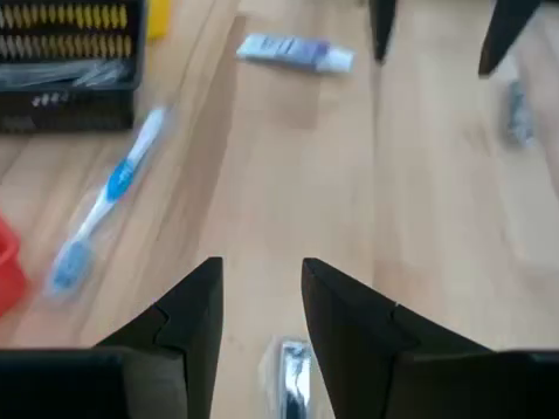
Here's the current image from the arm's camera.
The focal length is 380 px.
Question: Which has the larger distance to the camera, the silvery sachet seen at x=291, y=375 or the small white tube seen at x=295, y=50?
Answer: the small white tube

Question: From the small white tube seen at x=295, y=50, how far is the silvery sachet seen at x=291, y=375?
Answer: roughly 10.4 inches

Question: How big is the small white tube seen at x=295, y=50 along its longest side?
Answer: roughly 4.0 inches

